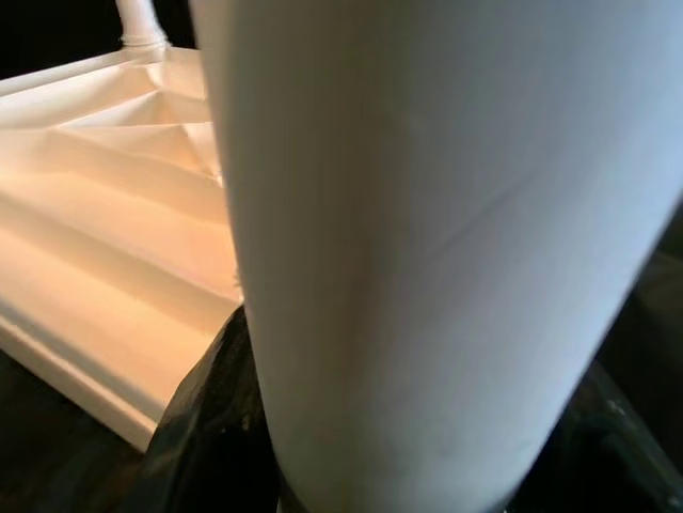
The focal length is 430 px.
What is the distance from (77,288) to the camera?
16.3 cm

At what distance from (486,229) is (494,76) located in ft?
0.051

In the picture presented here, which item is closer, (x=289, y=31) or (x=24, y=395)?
(x=289, y=31)

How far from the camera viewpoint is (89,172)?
0.260 m

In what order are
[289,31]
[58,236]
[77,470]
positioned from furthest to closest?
[58,236]
[77,470]
[289,31]

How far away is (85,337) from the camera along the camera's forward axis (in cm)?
14.2

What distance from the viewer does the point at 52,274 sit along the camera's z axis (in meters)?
0.171

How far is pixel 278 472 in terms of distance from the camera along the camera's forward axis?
2.59 inches

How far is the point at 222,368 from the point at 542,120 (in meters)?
0.053

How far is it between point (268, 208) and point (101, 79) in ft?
1.407

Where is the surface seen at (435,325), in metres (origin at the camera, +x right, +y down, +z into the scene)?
(0.011, 0.009, 0.051)

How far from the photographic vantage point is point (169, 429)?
5.9 cm

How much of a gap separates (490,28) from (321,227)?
0.99 inches

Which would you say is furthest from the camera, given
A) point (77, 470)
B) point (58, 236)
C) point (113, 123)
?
point (113, 123)

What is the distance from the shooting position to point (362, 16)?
38 mm

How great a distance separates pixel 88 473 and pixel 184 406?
88mm

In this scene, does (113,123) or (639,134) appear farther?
(113,123)

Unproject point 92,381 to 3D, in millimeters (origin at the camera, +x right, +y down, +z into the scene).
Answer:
(-78, 40, 133)

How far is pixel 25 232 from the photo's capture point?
7.67 inches

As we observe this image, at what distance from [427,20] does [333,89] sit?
0.034 ft

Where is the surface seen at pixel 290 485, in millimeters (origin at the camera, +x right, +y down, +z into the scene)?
(-8, 35, 63)

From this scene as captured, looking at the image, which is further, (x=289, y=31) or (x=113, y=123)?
(x=113, y=123)

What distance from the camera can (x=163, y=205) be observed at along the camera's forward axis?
217 mm
